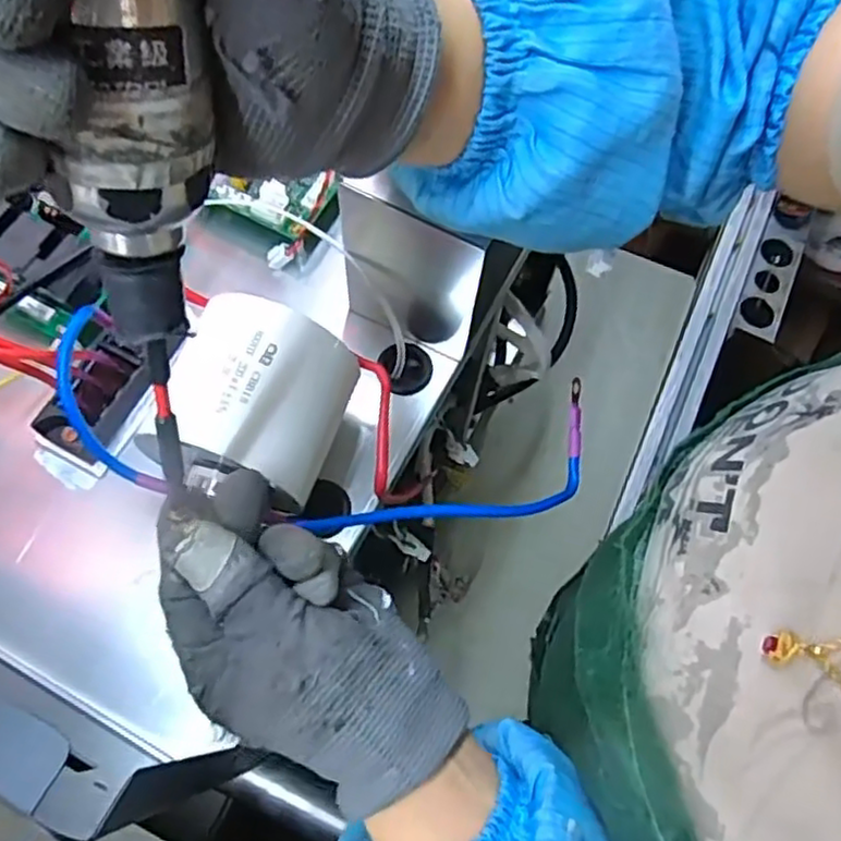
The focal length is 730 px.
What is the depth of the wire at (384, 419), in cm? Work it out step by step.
Edge pixels: (56, 395), (581, 478)
Physical size ≈ 25.1 cm
Size in pixels = √((581 - 56)² + (478 - 395)²) = 532 px
Depth = focal length · physical size / size in pixels = 730 · 25.1 / 532 = 34.4 cm
